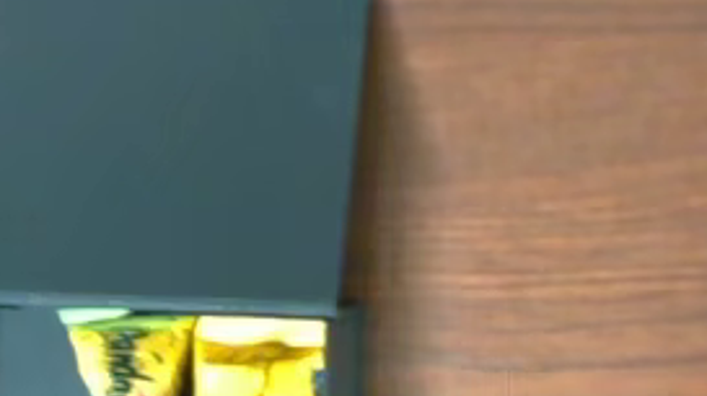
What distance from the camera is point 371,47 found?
384 millimetres

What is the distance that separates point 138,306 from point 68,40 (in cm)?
14.3

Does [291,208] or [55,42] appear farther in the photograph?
[55,42]

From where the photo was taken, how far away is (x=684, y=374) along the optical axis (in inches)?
13.90

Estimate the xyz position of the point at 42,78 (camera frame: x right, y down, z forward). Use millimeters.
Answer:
(-136, -53, 370)

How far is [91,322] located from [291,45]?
148 millimetres

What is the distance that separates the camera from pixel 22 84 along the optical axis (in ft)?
1.214

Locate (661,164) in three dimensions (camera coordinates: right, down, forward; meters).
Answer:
(0.134, -0.015, 0.361)

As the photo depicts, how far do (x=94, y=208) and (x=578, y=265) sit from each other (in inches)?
7.97

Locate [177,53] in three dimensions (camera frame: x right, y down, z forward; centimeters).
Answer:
(-7.7, -6.4, 36.8)

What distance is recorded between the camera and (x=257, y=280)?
0.303m

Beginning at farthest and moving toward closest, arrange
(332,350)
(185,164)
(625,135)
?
(625,135)
(185,164)
(332,350)

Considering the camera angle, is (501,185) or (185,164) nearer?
(185,164)

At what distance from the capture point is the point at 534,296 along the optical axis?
365 mm

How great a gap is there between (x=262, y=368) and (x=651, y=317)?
0.165 meters

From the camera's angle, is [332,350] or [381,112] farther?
[381,112]

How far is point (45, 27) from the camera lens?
38.7cm

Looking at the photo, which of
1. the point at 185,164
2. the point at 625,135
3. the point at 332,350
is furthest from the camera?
the point at 625,135

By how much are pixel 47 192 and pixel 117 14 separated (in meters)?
0.096

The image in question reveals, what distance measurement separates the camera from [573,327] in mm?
361

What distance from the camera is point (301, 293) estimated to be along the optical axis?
0.976 ft

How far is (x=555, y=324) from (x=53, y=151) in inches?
8.81

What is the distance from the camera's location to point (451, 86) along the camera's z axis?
0.377 m
